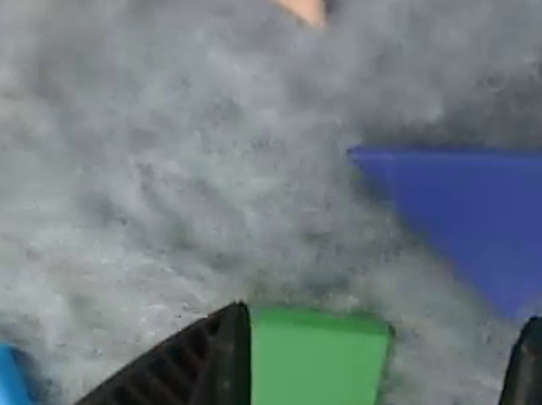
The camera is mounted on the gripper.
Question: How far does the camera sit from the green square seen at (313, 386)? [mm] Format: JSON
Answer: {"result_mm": 159}

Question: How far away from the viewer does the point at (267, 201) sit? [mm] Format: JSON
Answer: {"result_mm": 154}

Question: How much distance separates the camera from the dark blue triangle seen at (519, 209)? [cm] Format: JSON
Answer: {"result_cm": 14.4}

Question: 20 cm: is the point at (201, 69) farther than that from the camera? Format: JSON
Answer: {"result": false}

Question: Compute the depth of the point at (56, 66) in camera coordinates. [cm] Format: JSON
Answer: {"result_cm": 14.5}

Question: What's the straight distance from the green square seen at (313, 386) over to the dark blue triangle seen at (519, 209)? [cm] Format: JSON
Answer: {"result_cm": 5.6}

